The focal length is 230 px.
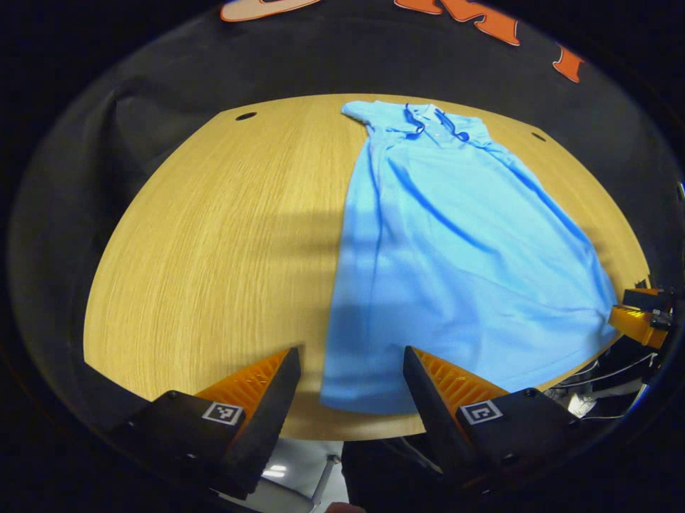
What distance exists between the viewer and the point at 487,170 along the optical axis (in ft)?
0.865

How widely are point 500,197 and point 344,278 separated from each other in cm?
23.1

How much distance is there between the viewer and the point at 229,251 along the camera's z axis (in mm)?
208

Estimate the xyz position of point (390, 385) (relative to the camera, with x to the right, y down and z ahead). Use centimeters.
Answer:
(3.4, 10.5, 13.7)

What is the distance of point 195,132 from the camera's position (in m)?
0.417

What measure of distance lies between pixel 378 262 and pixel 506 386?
0.556ft

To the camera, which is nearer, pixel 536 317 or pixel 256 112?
pixel 536 317

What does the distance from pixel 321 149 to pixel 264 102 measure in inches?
17.29

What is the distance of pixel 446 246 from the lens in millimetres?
196

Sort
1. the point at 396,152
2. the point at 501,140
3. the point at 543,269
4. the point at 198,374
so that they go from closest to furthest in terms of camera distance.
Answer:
the point at 198,374 < the point at 543,269 < the point at 396,152 < the point at 501,140

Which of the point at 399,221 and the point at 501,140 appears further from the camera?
the point at 501,140

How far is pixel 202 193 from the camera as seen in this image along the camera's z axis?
0.264 m

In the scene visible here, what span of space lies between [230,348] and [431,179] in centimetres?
28.7

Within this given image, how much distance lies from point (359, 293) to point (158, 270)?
8.89 inches

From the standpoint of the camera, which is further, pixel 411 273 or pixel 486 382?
pixel 411 273

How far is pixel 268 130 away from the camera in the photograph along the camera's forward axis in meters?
0.362

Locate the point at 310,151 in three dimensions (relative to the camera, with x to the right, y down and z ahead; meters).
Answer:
(-0.048, -0.175, 0.300)

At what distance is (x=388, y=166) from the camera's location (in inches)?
10.05

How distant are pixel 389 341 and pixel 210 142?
0.512 m

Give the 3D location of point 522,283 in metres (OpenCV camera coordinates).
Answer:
(0.173, 0.029, 0.168)

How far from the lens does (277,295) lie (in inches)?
7.13

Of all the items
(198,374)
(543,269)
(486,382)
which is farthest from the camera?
(543,269)

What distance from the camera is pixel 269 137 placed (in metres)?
0.342
